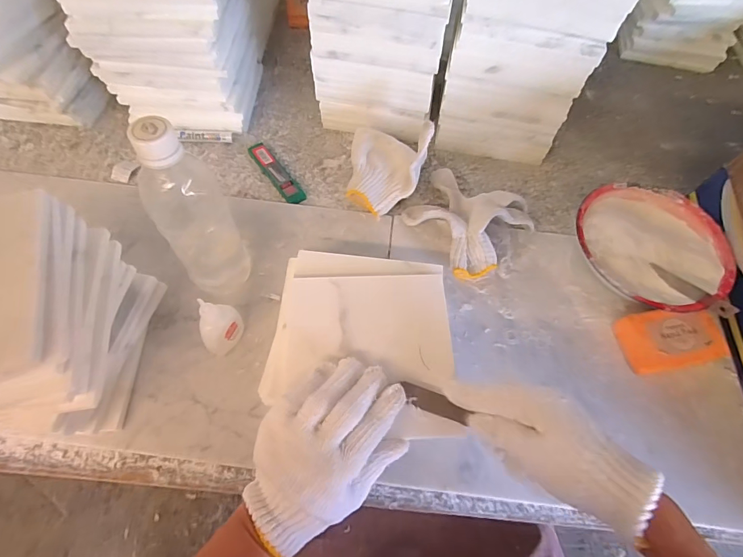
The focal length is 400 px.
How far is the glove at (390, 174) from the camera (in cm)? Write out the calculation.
Opposite edges: (375, 129), (376, 216)
Physical span ≈ 10.5 cm
Span in pixels = √((376 - 375)² + (216 - 129)²) = 87 px
Distance from the camera = focal length × physical span / span in pixels = 400 × 10.5 / 87 = 48.3 cm
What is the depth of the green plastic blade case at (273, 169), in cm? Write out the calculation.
Opposite edges: (253, 144), (301, 202)
Physical span ≈ 10.1 cm
Span in pixels = √((301 - 253)² + (202 - 144)²) = 75 px
Distance from the camera = focal length × physical span / span in pixels = 400 × 10.1 / 75 = 53.9 cm
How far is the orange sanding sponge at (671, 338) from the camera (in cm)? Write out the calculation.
Opposite edges: (620, 348), (721, 330)
Physical span ≈ 11.1 cm
Span in pixels = √((721 - 620)² + (348 - 330)²) = 103 px
Distance from the camera = focal length × physical span / span in pixels = 400 × 11.1 / 103 = 43.1 cm
